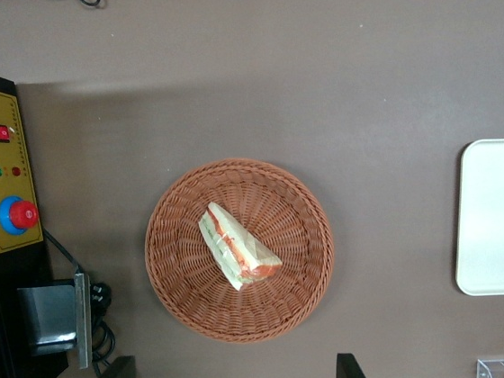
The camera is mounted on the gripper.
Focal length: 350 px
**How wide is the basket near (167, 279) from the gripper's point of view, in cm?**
roughly 29 centimeters

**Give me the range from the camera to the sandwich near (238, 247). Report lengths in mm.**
roughly 490 millimeters

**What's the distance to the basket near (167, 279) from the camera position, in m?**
roughly 0.56 meters

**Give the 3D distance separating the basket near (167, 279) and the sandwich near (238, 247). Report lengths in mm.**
roughly 155 millimeters

